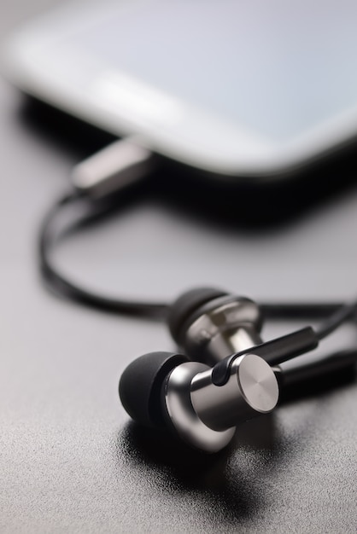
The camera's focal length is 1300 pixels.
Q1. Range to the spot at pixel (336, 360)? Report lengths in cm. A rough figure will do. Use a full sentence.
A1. The spot at pixel (336, 360) has a depth from the camera of 22 cm.

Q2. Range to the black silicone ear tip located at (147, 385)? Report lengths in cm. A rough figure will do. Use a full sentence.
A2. The black silicone ear tip located at (147, 385) has a depth from the camera of 20 cm.

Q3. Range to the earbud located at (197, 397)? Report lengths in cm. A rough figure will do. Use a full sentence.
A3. The earbud located at (197, 397) has a depth from the camera of 19 cm.

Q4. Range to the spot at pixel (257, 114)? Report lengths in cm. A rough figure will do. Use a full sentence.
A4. The spot at pixel (257, 114) has a depth from the camera of 28 cm.

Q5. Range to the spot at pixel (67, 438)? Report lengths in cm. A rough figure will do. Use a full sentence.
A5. The spot at pixel (67, 438) has a depth from the camera of 21 cm.

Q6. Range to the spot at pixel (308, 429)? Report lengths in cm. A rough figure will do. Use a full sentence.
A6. The spot at pixel (308, 429) has a depth from the camera of 21 cm.

